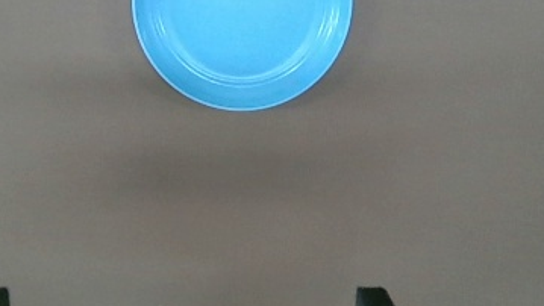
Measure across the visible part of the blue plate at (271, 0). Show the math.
Physical size ≈ 19.7 cm
Endpoints: (132, 0), (352, 0)
Size in the image = 352 - 132 = 220 px
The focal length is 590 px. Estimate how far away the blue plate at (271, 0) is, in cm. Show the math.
Distance = focal length · physical size / size in the image = 590 · 19.7 / 220 = 52.8 cm
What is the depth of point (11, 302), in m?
0.618
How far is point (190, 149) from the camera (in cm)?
58.0
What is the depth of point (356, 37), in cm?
55.5
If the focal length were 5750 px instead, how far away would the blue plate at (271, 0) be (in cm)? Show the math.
Distance = focal length · physical size / size in the image = 5750 · 19.7 / 220 = 514.9 cm
